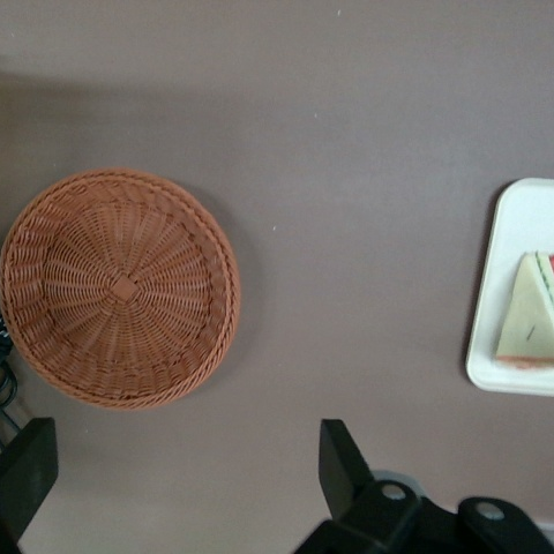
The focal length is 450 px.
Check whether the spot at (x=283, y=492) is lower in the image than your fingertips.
yes
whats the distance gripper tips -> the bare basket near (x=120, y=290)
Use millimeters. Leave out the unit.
424
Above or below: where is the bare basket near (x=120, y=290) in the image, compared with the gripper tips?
above
